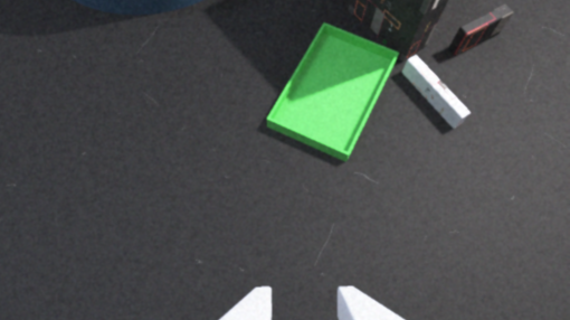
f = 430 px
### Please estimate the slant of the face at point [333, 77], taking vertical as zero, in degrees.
90 degrees.

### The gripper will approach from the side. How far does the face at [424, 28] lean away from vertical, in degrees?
0 degrees.

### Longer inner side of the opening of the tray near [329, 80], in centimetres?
10.6 centimetres.

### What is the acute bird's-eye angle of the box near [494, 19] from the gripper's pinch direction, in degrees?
30 degrees.

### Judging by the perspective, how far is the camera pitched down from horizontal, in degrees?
63 degrees.

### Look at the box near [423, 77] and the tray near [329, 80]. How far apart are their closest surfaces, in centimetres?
0.9 centimetres.

